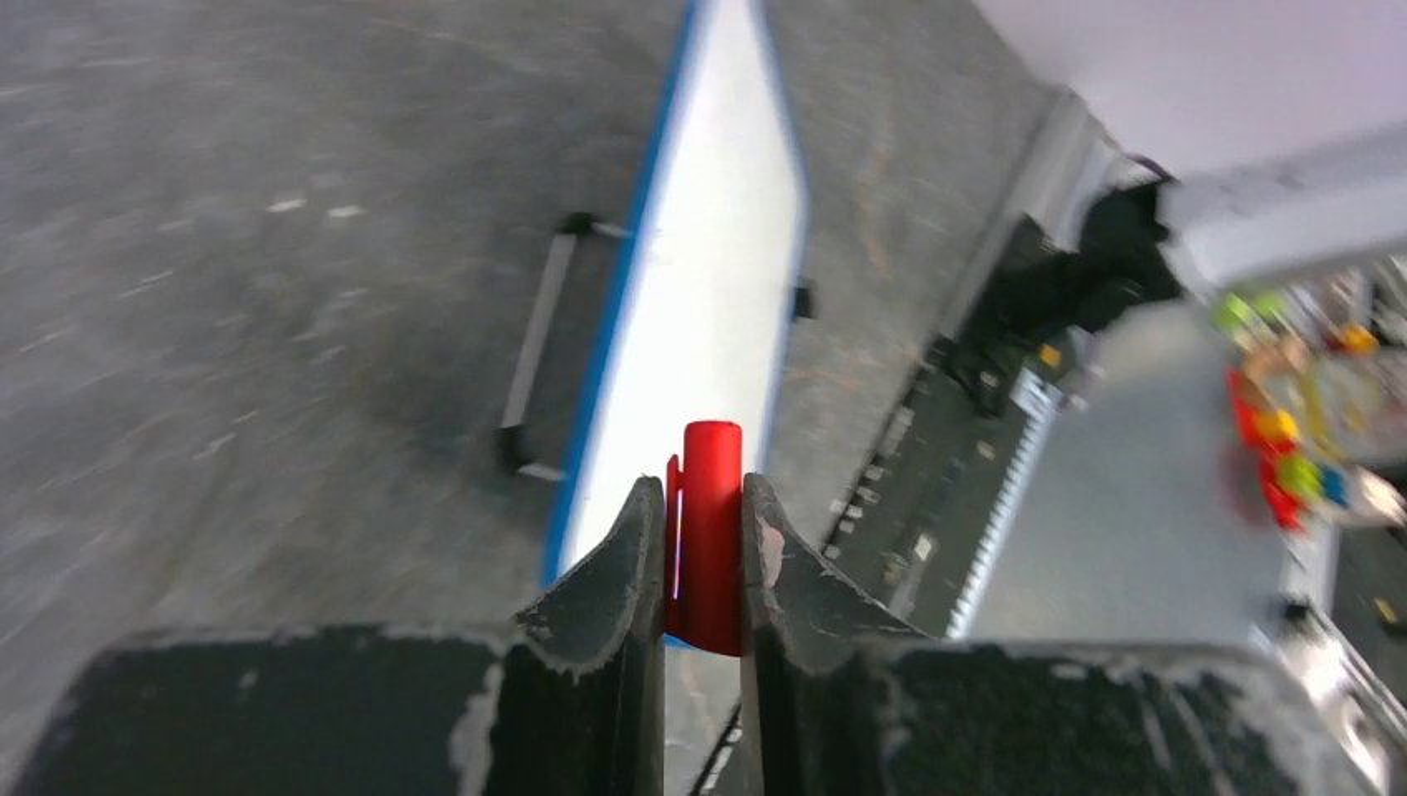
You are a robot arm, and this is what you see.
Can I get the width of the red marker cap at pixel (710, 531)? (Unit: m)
The red marker cap at pixel (710, 531): about 0.011 m.
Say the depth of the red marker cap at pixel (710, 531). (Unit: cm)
Around 11.1 cm.
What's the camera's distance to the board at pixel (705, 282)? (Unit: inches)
Depth: 12.3 in.
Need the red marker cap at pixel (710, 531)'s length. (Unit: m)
I make the red marker cap at pixel (710, 531) about 0.041 m.
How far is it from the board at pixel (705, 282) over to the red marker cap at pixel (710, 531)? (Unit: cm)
Estimated: 21.4 cm.
